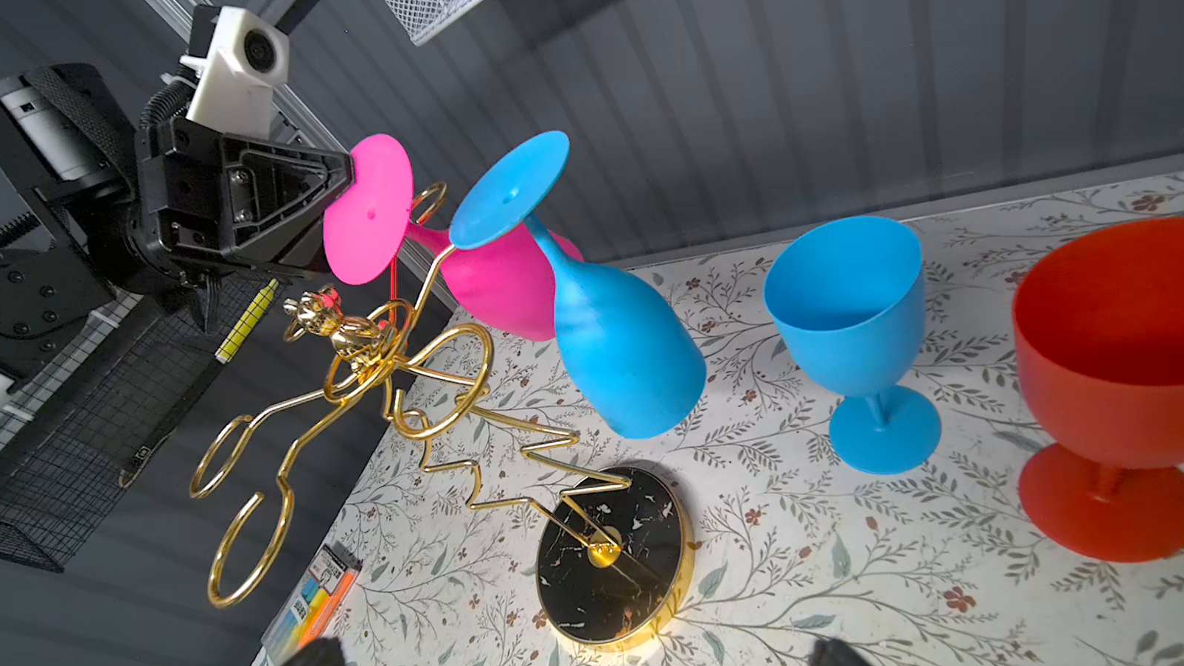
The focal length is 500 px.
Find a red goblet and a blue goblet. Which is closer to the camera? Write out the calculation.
Red goblet: pixel (1160, 313), depth ≈ 22.7 cm
Blue goblet: pixel (846, 304), depth ≈ 33.7 cm
Depths: 22.7 < 33.7
Closer: red goblet
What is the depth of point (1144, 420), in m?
0.191
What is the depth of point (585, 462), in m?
0.545
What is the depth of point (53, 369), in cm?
56.4
